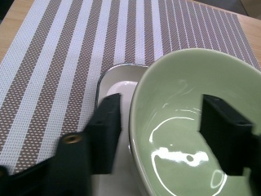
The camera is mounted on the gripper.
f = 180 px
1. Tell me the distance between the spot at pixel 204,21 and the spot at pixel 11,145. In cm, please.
The distance is about 28.2 cm.
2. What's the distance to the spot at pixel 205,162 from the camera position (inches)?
The camera is 5.7 in from the spot at pixel 205,162.
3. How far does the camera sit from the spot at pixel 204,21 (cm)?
It's 26.4 cm away.
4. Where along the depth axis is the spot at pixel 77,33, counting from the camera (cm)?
The spot at pixel 77,33 sits about 19.4 cm away.
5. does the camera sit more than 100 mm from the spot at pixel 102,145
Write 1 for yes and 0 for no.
0
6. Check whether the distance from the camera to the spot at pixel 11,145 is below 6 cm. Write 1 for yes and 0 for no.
0
